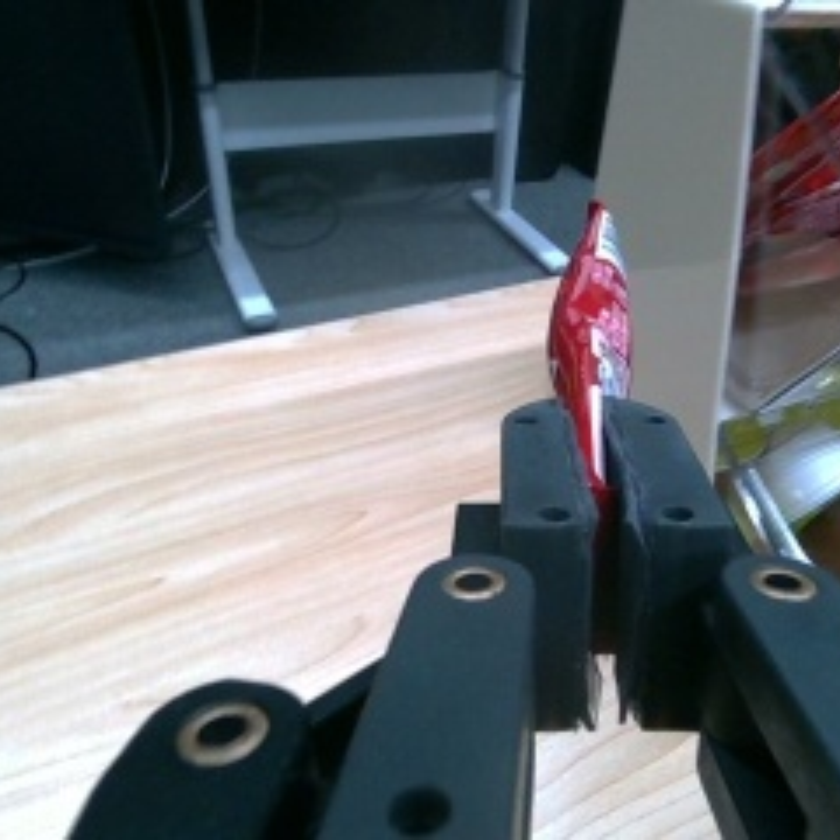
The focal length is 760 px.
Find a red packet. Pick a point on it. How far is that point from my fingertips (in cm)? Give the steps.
Where the fingertips would meet: pixel (572, 471), depth ≈ 11.4 cm
Red packet: pixel (593, 309), depth ≈ 13.0 cm
Forward = object depth - fingertip depth = 13.0 - 11.4 = 1.6 cm
Right of the fingertips ≈ 0.5 cm
Down from the fingertips ≈ -2.6 cm
Straight-line distance = √(forward² + right² + down²) = √(1.6² + 0.5² + (-2.6)²) = 3.1 cm
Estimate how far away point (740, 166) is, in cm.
22.8
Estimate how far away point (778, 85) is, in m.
0.22
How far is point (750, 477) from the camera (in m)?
0.27
